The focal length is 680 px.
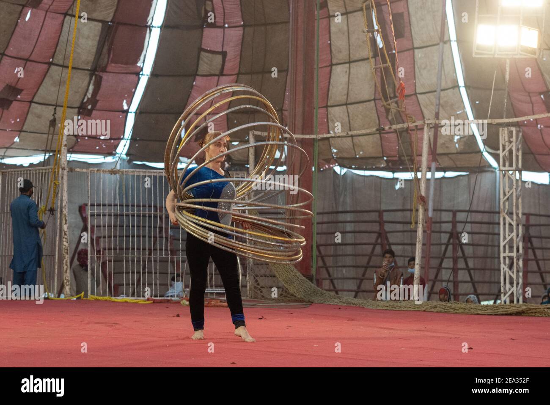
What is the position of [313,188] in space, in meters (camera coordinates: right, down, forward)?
(0.55, -0.20, 9.63)

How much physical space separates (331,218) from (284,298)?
444 centimetres

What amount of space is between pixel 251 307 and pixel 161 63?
23.5 ft

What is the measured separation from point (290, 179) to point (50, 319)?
4.09m

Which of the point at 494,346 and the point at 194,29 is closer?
the point at 494,346

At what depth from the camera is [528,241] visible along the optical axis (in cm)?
1141

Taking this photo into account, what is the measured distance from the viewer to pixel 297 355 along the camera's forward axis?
3.35 metres

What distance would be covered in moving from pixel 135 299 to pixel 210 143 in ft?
15.2

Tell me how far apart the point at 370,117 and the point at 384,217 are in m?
2.04

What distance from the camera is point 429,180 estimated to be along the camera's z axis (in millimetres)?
12273

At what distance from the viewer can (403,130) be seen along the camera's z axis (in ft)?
40.1

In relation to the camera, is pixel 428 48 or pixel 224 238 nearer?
pixel 224 238

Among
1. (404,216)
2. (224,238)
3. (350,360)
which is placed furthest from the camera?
(404,216)

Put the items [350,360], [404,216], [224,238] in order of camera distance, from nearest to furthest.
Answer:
[350,360], [224,238], [404,216]

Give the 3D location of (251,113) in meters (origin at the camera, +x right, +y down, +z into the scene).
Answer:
(-0.45, -1.73, 13.23)

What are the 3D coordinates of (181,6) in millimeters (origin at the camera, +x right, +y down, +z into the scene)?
(-1808, -3796, 13148)

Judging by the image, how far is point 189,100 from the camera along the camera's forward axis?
13094 millimetres

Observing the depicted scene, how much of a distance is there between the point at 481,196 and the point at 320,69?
387 centimetres

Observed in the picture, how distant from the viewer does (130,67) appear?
1295cm

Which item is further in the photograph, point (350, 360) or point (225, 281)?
point (225, 281)

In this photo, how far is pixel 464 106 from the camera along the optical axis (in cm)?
1202

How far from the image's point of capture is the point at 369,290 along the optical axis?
11.5 meters

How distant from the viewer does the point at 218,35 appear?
13.2 m
